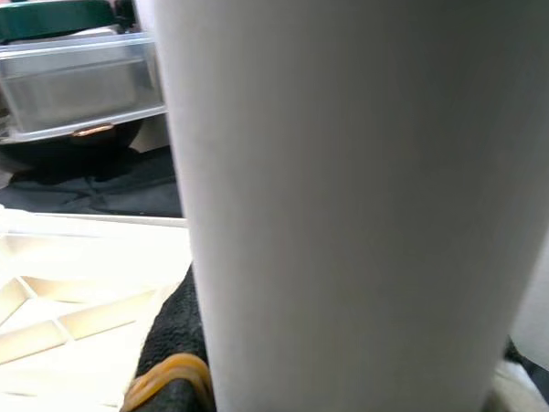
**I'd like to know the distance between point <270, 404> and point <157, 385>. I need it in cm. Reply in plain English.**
From point <270, 404> to point <157, 385> it is 2.0 cm.

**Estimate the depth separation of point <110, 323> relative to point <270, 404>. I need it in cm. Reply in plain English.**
Seen from the camera, point <110, 323> lies further off than point <270, 404> by about 23.4 cm.

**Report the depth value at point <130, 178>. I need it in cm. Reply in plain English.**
Along the camera's viewing axis, point <130, 178> is 57.3 cm out.

